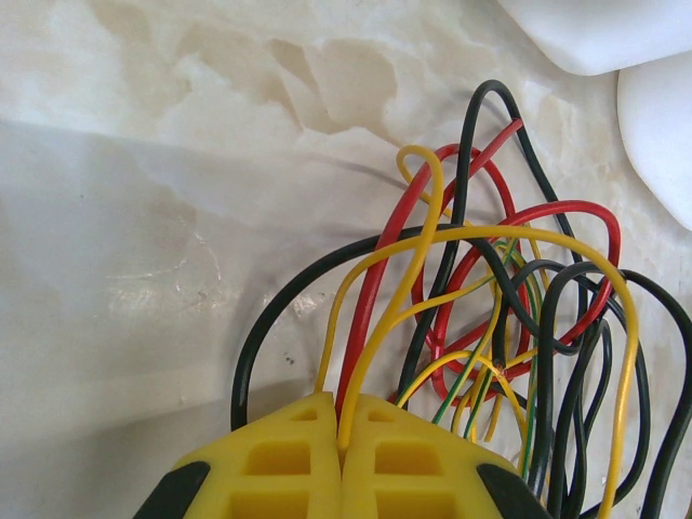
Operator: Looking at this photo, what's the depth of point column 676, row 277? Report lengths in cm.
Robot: About 26.2 centimetres
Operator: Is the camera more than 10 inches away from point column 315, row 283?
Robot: No
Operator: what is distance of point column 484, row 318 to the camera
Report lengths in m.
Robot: About 0.143 metres
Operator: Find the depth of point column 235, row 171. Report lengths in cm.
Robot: About 9.2 centimetres
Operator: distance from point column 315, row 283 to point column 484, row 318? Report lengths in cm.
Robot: About 6.9 centimetres
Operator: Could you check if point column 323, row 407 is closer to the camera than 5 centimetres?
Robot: No
